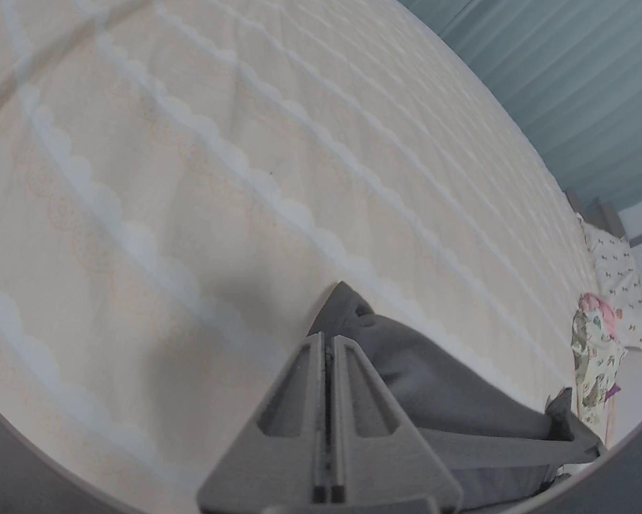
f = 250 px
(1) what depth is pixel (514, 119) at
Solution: Looks like 1016 mm.
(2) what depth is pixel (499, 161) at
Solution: Looks like 423 mm.
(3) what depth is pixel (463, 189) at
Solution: Looks like 288 mm.
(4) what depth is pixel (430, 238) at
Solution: Looks like 222 mm.
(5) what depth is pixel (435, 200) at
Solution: Looks like 246 mm.
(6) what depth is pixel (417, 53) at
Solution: Looks like 424 mm.
